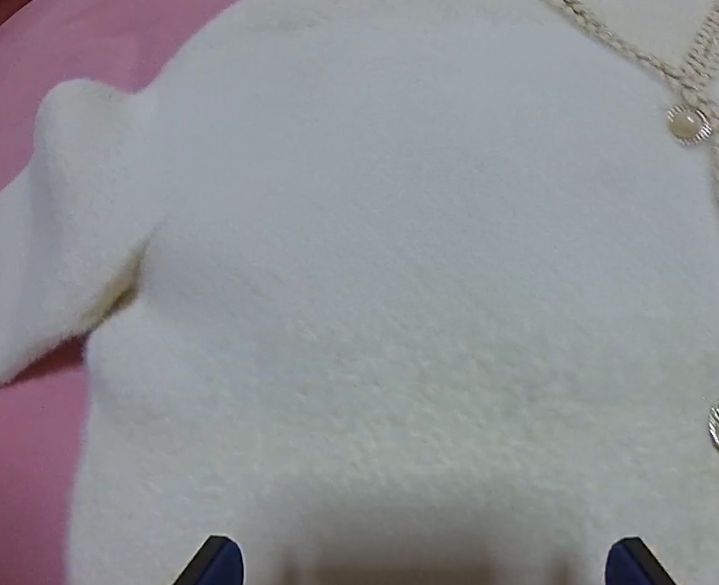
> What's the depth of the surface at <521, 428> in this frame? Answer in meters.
0.159
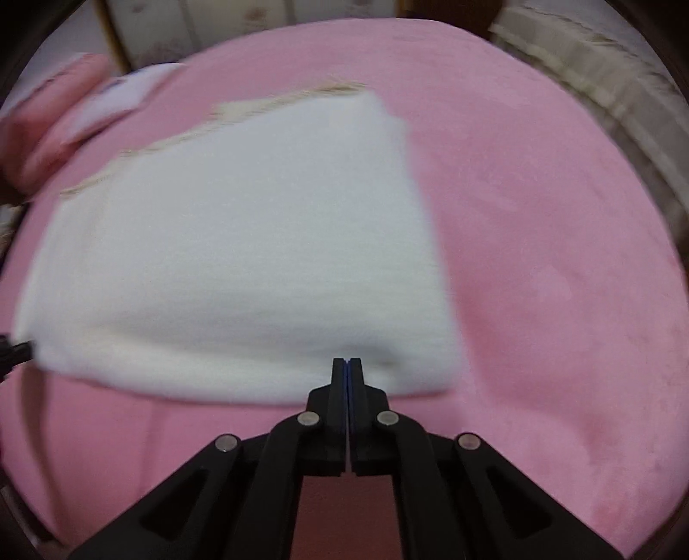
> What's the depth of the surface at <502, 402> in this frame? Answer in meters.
0.117
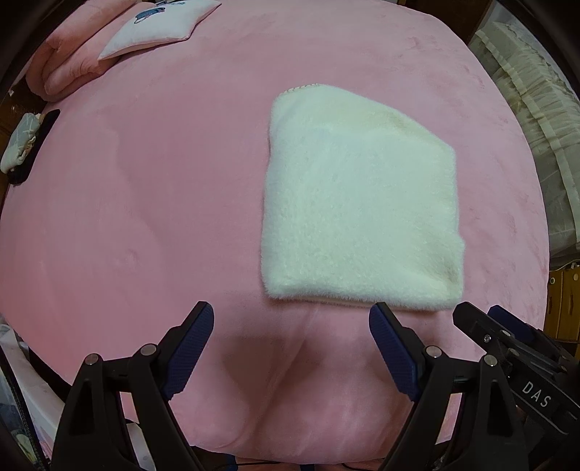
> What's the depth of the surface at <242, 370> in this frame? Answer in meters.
0.254
